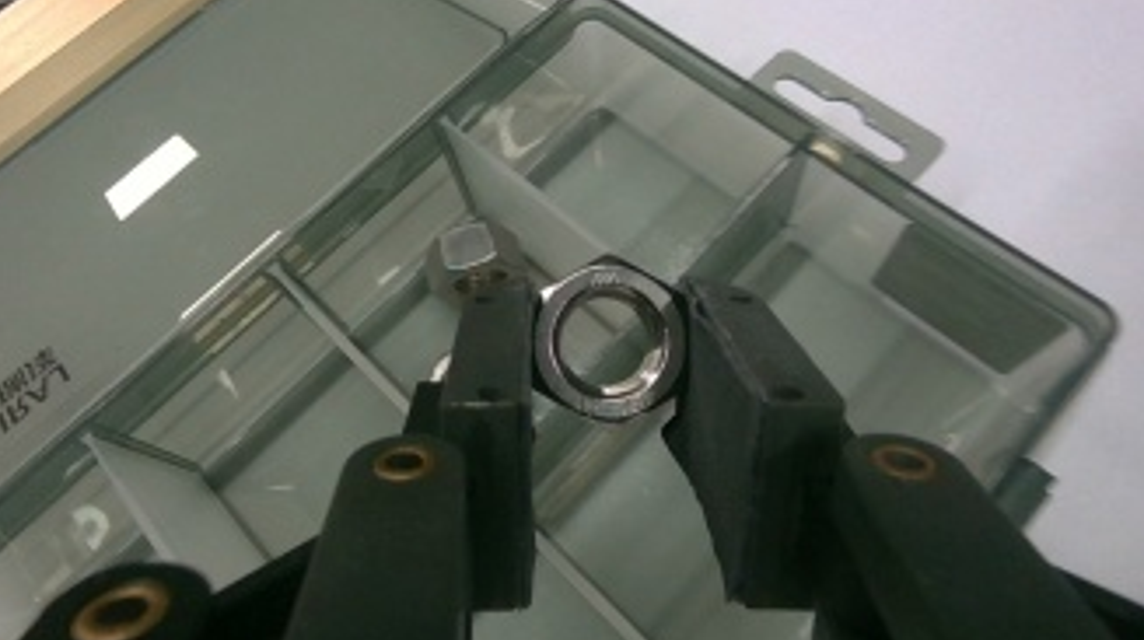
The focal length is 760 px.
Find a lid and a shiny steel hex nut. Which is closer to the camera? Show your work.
Lid: pixel (78, 257), depth: about 21.3 cm
Shiny steel hex nut: pixel (477, 260), depth: about 17.7 cm
Comparison: 17.7 < 21.3
Answer: shiny steel hex nut
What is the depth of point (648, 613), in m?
0.159
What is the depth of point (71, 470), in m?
0.152
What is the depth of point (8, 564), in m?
0.161
